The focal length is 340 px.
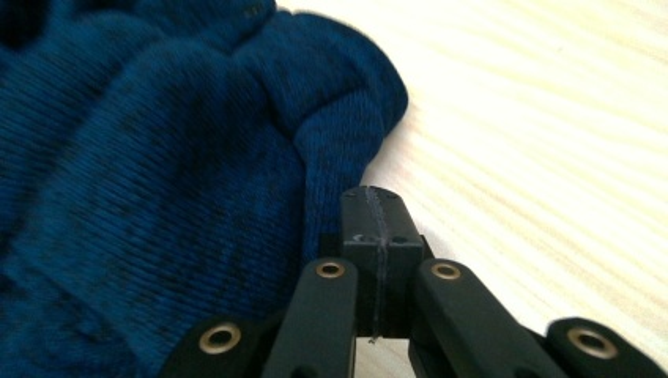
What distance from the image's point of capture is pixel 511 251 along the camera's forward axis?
125 mm

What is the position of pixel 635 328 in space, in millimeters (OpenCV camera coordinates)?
(101, 47, 114)

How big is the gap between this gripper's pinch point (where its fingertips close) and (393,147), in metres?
0.041

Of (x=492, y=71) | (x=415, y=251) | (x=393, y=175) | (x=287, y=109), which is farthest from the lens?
(x=492, y=71)

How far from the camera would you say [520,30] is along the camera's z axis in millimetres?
172

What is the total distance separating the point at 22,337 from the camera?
8.7cm

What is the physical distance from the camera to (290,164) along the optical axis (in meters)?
0.109

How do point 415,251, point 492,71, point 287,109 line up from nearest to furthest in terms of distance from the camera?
point 415,251
point 287,109
point 492,71

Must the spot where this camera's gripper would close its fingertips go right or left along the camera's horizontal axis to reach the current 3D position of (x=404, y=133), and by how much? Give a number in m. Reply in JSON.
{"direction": "right", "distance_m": 0.021}

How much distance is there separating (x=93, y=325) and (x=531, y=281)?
135mm

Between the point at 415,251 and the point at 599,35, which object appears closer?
the point at 415,251

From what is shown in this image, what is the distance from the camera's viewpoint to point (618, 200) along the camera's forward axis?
0.435ft

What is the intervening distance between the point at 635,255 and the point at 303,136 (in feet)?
0.419

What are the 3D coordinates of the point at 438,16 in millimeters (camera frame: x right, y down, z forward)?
(54, -89, 176)

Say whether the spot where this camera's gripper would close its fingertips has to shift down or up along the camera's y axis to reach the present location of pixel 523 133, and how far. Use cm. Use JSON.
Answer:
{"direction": "up", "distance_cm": 3.0}

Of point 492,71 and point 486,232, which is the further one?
point 492,71

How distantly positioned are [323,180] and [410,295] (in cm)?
4.1

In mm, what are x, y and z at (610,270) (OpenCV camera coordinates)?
(100, 29, 122)

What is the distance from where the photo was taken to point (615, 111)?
15.1 cm

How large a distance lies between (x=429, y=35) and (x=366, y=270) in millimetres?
139

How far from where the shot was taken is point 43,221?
8.6 cm

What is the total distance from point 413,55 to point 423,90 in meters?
0.022

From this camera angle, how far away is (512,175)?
0.137 m

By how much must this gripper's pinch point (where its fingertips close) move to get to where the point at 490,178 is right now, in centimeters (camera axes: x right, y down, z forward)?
(5.4, -1.0, 2.4)

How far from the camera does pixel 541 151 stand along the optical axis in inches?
5.57

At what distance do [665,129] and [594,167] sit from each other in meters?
0.040

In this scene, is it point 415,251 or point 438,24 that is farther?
point 438,24
